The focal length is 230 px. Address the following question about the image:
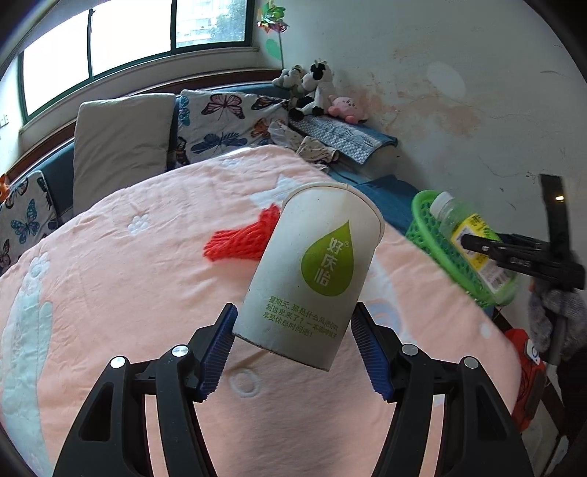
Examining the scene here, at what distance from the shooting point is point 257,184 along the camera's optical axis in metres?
0.373

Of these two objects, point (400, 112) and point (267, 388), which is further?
point (400, 112)

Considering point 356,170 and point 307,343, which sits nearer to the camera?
point 307,343

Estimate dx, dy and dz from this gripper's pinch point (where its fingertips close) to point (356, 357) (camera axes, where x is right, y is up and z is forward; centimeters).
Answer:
(6.1, -6.9, 6.4)

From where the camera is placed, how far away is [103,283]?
0.219 metres

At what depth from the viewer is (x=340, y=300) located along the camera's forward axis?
0.295ft

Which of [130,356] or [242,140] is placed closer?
[130,356]

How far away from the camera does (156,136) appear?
2.560 feet

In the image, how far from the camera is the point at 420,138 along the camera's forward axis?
0.856 meters

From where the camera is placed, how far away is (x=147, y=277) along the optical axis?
234 millimetres

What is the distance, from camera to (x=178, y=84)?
0.958 m

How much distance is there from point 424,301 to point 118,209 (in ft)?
1.627

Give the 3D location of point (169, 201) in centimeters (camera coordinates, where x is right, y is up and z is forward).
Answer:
(-20.5, 8.1, 33.2)

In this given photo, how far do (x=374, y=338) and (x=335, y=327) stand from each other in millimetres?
17

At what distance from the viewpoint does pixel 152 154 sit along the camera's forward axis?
0.785 meters

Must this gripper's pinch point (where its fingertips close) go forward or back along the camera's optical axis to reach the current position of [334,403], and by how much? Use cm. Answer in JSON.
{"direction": "forward", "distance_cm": 3.3}

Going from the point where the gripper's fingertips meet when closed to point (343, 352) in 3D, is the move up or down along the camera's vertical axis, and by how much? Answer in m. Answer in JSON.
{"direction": "down", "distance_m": 0.064}

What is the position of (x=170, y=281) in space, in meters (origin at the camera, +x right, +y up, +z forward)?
(-0.143, -0.036, 0.234)

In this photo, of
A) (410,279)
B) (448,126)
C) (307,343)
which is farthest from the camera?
(448,126)

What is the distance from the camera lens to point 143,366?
0.215ft

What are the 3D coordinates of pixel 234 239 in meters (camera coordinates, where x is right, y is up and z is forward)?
(-0.063, 0.012, 0.237)

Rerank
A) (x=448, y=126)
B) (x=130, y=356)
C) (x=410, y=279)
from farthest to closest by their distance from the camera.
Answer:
(x=448, y=126), (x=410, y=279), (x=130, y=356)

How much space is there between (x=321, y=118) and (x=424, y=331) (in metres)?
1.168

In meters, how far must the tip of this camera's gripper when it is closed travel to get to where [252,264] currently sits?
0.137

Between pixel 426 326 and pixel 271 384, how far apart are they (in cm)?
18.0

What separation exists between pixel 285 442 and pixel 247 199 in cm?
32.0

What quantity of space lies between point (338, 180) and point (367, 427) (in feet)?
3.122
